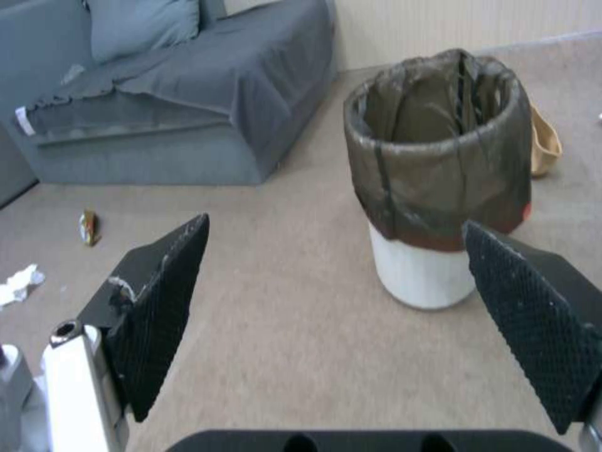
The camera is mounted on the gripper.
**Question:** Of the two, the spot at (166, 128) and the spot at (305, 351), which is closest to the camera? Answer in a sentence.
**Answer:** The spot at (305, 351) is closer to the camera.

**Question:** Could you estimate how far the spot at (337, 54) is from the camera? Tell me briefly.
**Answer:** 150.7 centimetres.

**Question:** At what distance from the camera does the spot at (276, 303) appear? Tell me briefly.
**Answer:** 65.5 centimetres.

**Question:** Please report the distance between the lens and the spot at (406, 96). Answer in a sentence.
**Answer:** It's 59.2 centimetres away.

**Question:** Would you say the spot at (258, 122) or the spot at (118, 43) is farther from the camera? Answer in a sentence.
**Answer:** I think the spot at (118, 43).

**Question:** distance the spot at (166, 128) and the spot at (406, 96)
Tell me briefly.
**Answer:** Somewhere around 77.6 centimetres.

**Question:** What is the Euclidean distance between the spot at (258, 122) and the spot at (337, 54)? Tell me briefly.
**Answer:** ~80.3 centimetres

